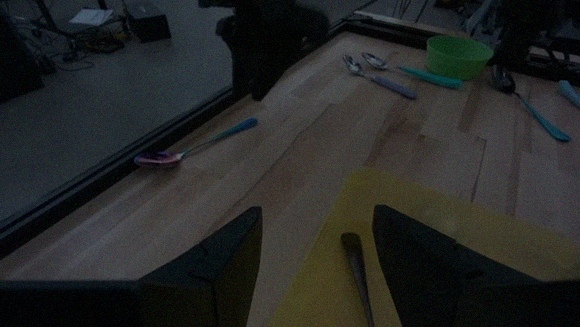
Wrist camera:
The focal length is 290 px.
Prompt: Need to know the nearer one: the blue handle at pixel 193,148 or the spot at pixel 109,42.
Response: blue handle at pixel 193,148

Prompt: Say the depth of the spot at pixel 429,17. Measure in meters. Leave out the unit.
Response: 3.43

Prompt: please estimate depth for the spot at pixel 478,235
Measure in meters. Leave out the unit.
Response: 0.30

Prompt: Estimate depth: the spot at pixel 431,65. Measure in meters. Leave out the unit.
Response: 0.57

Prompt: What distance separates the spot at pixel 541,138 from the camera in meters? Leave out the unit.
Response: 0.43

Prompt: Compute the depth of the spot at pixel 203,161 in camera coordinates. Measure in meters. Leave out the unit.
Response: 0.37

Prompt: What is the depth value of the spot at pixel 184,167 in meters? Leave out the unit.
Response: 0.36

